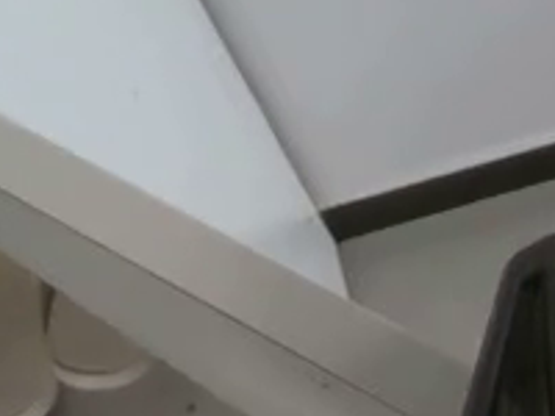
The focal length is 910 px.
**How far does the surface at (431,253) lie from the point of view of this shot (millimetres)? Just the number.**
1080

**Which is the closer of the two, the surface at (464,231) or the surface at (464,54)?**
surface at (464,54)

**what is distance of the surface at (59,325) to the camera
[millimetres] Just the number.**
671

**Would you say the surface at (165,411) sits under 600 millimeters away from the camera?**
No.

**How far is the surface at (431,253) from the surface at (464,54) (millimetres)? Just the number.**
287

